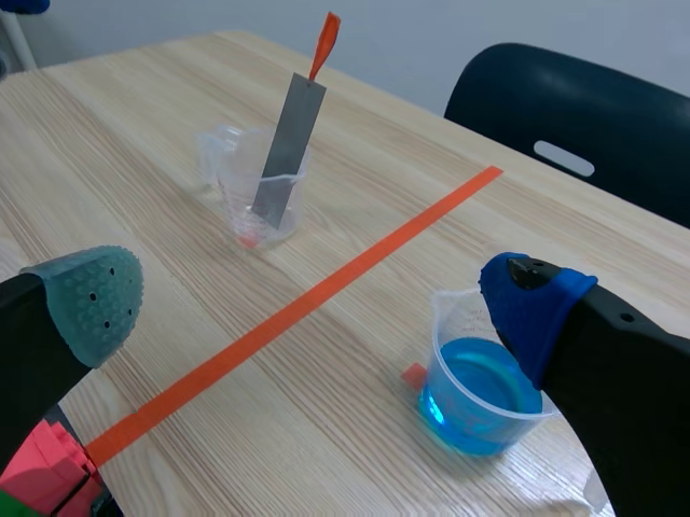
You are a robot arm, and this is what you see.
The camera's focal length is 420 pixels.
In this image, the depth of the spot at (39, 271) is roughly 84 mm.
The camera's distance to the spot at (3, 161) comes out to 493 mm.
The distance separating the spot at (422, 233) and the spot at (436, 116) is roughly 287 mm.
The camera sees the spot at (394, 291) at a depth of 399 mm.
